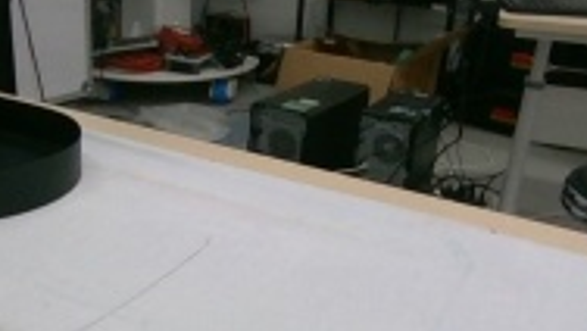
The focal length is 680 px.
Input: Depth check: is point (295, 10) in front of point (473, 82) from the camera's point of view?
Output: Nope.
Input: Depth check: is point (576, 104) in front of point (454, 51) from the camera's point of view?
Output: Yep.
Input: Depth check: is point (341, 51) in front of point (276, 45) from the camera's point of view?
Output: Yep.
